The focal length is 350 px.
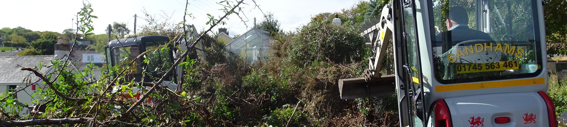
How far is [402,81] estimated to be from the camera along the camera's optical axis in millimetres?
3691

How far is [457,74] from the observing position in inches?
132

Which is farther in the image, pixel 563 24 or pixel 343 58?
pixel 343 58

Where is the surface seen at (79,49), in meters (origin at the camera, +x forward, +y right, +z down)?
(47.66, -27.83, -1.95)

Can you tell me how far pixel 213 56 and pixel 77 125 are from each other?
645cm

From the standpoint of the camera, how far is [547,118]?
3117mm

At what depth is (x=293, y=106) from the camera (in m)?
7.38

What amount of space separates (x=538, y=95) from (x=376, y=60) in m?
2.17

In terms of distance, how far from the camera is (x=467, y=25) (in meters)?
3.68

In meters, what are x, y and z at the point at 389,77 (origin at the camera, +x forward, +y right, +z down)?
(5.74, 1.75, 0.23)

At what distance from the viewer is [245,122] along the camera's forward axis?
22.9ft

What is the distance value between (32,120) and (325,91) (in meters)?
4.99

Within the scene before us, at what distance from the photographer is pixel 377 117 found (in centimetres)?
659

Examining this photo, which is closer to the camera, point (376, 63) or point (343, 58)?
point (376, 63)

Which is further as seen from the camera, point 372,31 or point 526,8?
point 372,31

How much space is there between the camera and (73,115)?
4410 mm

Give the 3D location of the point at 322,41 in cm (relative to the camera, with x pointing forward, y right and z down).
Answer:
(977, 109, -61)

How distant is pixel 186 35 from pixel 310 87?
10.8 feet

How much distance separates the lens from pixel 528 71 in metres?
3.36

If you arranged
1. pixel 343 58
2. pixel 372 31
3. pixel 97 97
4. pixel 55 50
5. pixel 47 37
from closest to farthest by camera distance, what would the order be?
pixel 97 97 → pixel 372 31 → pixel 343 58 → pixel 55 50 → pixel 47 37

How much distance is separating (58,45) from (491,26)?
14.7 metres

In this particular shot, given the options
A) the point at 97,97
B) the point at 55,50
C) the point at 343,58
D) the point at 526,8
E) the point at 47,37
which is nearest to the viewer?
the point at 526,8

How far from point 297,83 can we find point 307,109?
122 cm
